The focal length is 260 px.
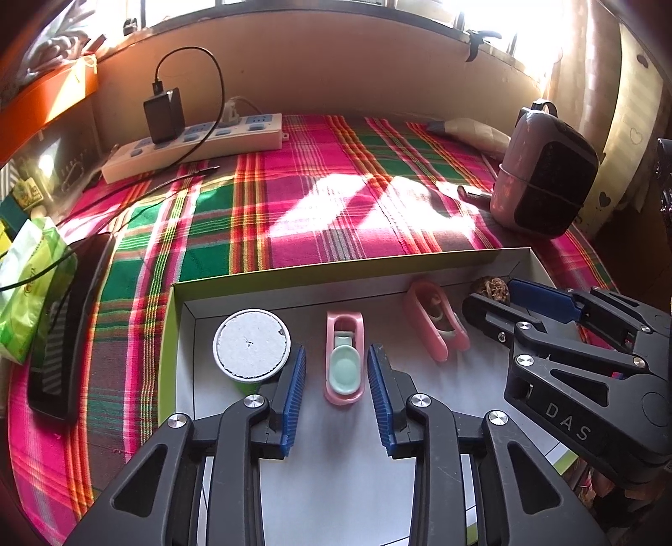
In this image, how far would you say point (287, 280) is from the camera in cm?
12.9

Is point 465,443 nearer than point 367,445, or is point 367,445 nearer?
point 465,443

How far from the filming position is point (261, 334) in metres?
0.105

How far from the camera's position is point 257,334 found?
104 millimetres

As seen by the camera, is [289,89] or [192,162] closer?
[192,162]

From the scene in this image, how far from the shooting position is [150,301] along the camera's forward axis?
0.460 feet

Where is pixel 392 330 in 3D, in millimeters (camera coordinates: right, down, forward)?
(33, 26, 146)

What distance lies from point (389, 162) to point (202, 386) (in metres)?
0.284

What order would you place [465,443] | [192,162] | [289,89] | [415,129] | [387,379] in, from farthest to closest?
1. [415,129]
2. [289,89]
3. [192,162]
4. [387,379]
5. [465,443]

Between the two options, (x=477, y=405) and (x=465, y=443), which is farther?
(x=477, y=405)

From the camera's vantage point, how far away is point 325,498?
9.1 cm

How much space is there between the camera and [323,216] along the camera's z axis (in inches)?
7.83

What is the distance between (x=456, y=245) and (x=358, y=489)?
0.616 feet

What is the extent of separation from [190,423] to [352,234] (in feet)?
0.525

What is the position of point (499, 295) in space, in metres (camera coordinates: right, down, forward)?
(0.101, 0.006, 0.137)

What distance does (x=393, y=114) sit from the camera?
38.8 centimetres

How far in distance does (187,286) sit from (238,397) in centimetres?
6.1

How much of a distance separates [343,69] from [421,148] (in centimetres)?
19.3

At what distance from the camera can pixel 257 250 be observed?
172 mm

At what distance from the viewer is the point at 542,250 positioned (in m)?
0.216

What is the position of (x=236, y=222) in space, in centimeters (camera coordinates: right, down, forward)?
(-7.7, -4.9, 18.7)

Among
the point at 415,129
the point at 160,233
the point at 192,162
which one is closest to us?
the point at 160,233

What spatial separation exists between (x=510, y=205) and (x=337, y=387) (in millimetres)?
222
